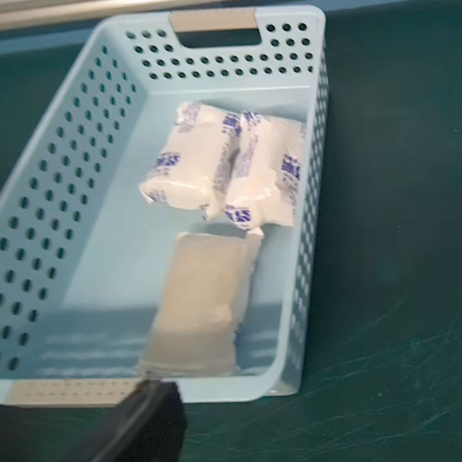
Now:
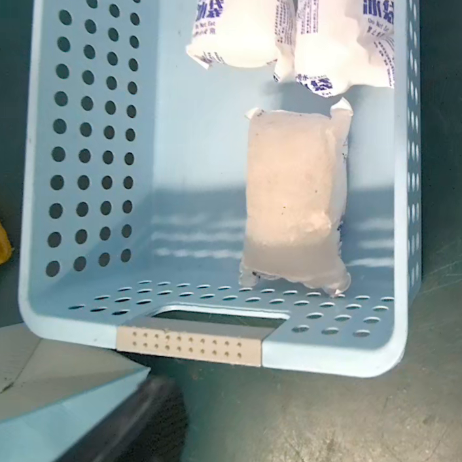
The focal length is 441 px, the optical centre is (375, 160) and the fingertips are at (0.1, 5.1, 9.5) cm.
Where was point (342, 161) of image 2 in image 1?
[248, 275]
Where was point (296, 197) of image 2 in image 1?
[207, 292]
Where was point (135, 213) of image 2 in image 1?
[37, 324]
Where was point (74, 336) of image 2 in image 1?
out of view
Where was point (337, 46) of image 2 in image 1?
[260, 186]
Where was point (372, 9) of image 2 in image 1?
[288, 169]
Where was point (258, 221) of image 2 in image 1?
[168, 313]
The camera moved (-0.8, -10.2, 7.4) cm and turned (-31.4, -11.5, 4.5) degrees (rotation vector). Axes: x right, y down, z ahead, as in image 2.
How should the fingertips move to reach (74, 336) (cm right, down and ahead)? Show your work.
Same point in image 1: out of view, so can't triangulate
Depth ≈ 22.3 cm
Right of the camera ≈ -15.3 cm
Down from the camera ≈ 8.3 cm
Offset = (right, down, depth) - fingertips = (-15.3, 8.3, 22.3) - (0.1, 5.1, 9.5) = (-15.4, 3.2, 12.8) cm
Is that point where the fingertips would close? no
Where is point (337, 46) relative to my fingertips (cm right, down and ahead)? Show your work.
Same point in image 1: (260, 186)
Lens distortion: small, but non-square pixels can throw off triangulation
Depth ≈ 23.5 cm
Right of the camera ≈ -2.0 cm
Down from the camera ≈ -5.7 cm
Offset = (right, down, depth) - fingertips = (-2.0, -5.7, 23.5) - (0.1, 5.1, 9.5) = (-2.1, -10.8, 14.0) cm
Is that point where the fingertips would close? no
